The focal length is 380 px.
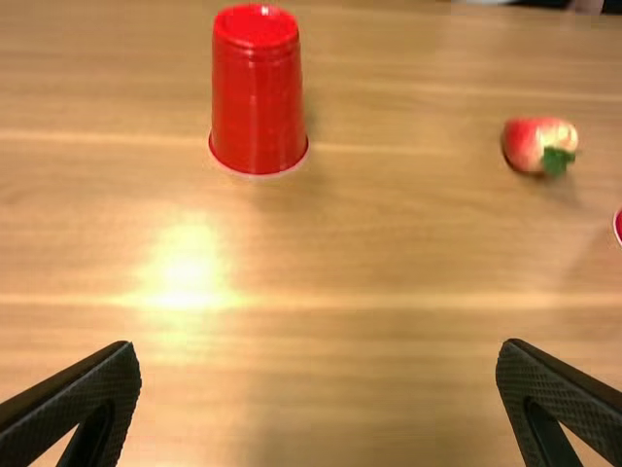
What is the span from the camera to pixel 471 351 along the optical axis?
0.869ft

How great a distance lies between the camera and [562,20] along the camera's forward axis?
23.25 inches

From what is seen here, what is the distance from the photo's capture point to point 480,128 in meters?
0.412

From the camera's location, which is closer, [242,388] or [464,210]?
[242,388]

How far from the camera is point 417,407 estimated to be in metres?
0.240

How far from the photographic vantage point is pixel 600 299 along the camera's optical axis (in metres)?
0.300

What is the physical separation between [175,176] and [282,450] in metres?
0.231

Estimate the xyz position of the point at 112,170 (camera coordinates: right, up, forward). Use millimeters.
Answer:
(-175, 53, 328)

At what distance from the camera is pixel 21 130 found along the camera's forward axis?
0.344 metres

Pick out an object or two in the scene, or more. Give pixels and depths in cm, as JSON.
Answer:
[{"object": "strawberry", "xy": [538, 144], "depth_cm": 34.4}]

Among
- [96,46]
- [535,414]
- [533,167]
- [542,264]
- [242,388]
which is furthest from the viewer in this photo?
[96,46]

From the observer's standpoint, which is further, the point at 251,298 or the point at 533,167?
the point at 533,167

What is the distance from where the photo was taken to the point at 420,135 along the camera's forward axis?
39.5 centimetres

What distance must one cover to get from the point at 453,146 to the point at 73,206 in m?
0.355

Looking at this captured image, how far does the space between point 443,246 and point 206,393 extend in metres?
0.211

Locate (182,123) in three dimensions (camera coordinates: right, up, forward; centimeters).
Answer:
(-12.9, 10.6, 37.0)

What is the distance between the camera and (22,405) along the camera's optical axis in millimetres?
61

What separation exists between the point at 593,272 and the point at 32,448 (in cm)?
37.8
